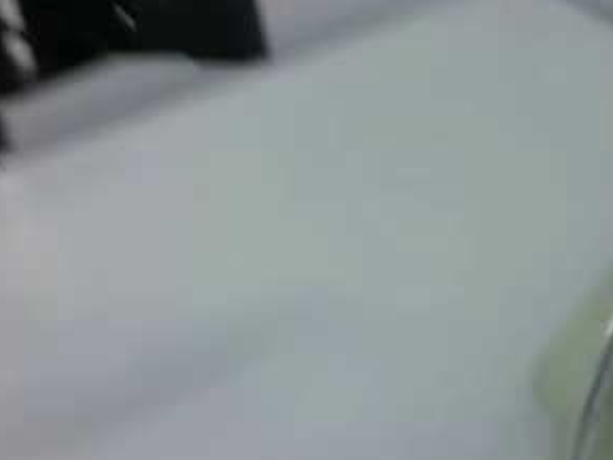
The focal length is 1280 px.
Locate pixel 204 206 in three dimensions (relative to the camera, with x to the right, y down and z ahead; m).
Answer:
(-0.053, -0.012, 0.684)

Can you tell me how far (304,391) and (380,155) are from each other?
0.185 metres

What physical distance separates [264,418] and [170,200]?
0.201 m

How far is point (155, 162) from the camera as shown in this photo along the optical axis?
0.738m

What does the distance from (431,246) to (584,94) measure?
0.490 ft

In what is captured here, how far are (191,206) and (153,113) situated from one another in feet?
0.409

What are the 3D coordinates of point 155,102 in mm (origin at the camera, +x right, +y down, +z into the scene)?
(-92, -78, 806)

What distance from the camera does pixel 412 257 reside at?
0.597 m

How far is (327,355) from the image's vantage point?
55.2 cm

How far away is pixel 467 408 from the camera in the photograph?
19.71 inches

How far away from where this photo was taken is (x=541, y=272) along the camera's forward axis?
0.562m

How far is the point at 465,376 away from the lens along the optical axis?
1.695ft

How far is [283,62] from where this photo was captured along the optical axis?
812 mm

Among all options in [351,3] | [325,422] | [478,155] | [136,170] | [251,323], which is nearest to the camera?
[325,422]

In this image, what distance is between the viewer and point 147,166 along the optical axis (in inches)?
28.97

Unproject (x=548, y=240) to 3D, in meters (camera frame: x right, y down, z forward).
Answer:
(0.111, 0.005, 0.581)

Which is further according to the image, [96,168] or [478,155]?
[96,168]

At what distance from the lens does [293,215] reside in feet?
2.145

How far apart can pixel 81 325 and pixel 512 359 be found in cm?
21.3

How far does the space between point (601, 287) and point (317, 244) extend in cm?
20.4

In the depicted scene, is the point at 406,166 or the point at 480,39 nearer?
the point at 406,166

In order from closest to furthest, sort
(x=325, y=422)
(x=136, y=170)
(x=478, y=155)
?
(x=325, y=422) → (x=478, y=155) → (x=136, y=170)
